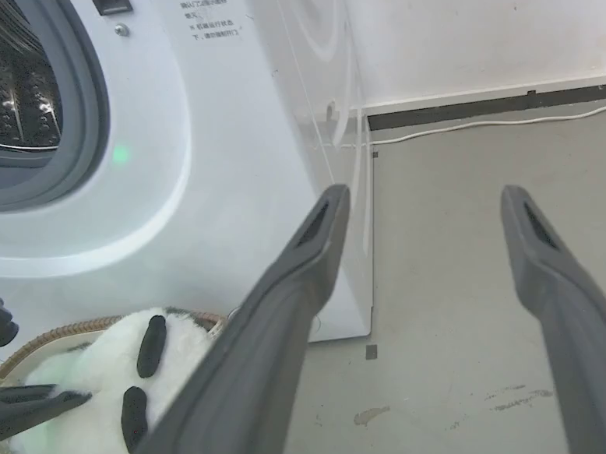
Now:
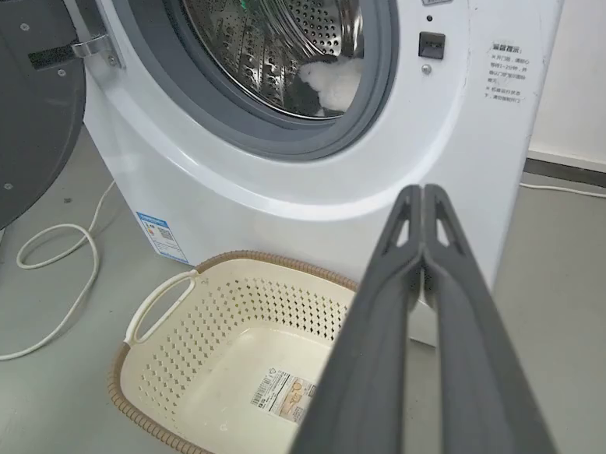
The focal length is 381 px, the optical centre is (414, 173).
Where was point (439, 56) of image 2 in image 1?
[126, 8]
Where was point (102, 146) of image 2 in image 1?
out of view
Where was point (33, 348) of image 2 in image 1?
out of view
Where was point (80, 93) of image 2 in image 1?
out of view
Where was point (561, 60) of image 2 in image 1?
[372, 3]
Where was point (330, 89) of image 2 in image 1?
hidden
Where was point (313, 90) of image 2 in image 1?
hidden
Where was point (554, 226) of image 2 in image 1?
[425, 170]
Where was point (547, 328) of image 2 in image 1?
[439, 271]
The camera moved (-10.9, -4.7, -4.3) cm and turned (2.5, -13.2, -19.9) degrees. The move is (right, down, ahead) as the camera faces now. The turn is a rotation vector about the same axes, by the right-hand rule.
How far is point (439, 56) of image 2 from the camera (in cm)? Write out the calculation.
Same point in image 1: (126, 8)
Lens distortion: too large to triangulate
Depth ≈ 33.5 cm
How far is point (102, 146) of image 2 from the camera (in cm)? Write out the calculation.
Same point in image 1: out of view, so can't triangulate
Depth ≈ 55.9 cm
